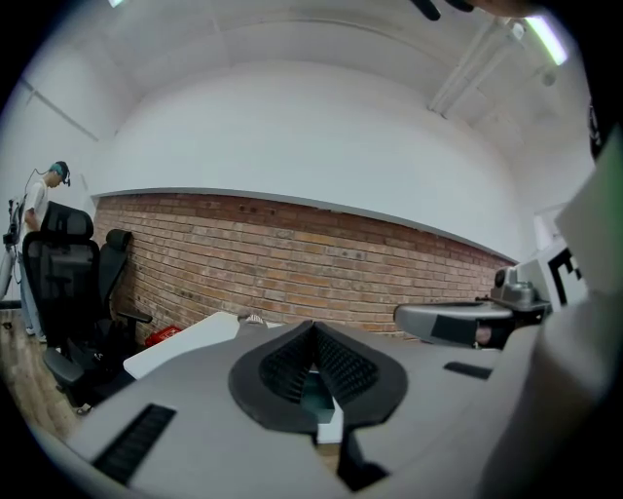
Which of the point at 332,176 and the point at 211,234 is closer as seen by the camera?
the point at 332,176

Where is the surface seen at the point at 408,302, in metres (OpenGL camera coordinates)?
(0.643, -0.362, -0.861)

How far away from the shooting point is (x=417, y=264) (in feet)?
2.93

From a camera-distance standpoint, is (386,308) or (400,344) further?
(386,308)

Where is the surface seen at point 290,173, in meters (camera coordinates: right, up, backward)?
(-0.121, 0.408, -0.743)

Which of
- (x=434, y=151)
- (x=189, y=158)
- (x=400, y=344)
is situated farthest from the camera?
(x=434, y=151)

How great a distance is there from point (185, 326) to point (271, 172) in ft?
3.76

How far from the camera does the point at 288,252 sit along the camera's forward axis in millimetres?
842

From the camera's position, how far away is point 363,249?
0.87 metres

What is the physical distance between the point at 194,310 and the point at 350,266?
1.05m

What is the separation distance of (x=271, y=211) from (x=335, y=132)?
65.7cm

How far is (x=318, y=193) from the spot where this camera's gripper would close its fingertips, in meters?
0.72

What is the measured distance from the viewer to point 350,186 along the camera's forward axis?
0.76 meters

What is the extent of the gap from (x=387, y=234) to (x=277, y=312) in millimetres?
837

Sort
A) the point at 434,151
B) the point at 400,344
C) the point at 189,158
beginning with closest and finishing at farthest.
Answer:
the point at 400,344 → the point at 189,158 → the point at 434,151

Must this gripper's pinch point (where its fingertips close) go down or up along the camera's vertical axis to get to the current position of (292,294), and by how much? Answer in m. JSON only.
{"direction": "down", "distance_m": 0.209}

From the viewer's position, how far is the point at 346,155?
0.78 m

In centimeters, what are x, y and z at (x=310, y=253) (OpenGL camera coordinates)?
(-1.7, -2.8, -85.0)

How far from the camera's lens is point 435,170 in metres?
0.82

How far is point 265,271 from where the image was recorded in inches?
32.41

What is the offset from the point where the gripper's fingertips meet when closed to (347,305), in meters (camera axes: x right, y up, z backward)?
(0.195, -0.283, -0.723)

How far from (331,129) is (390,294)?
113.6cm

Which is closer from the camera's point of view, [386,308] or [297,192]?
[297,192]

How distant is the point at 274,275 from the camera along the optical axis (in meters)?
0.82

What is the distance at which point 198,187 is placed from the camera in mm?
709

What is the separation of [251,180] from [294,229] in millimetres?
366

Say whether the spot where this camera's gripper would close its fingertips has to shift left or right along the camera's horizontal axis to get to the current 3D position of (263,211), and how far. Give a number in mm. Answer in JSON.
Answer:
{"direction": "left", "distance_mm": 311}
